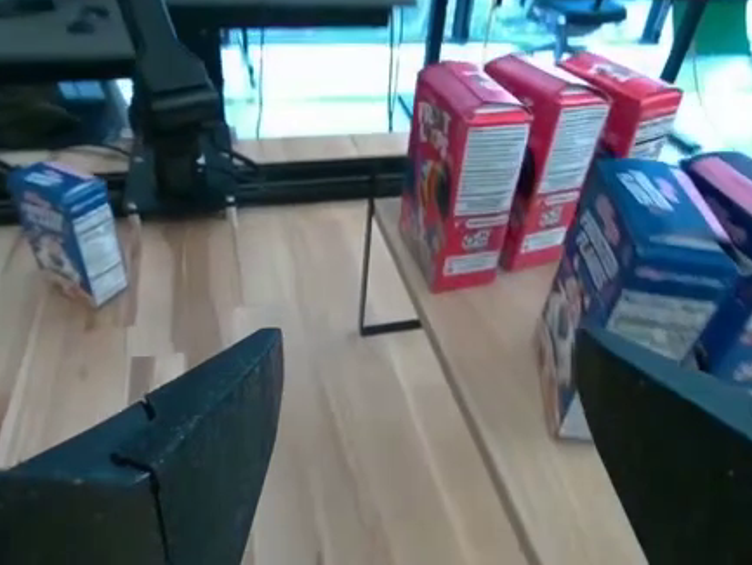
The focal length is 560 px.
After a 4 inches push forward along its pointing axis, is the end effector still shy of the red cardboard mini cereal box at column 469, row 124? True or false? true
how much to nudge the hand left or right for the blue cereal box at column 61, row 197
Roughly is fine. 11 inches to the left
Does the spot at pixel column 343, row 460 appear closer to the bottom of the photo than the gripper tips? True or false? true
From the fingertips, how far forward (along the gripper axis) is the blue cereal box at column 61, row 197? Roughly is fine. approx. 14 inches
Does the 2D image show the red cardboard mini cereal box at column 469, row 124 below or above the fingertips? above
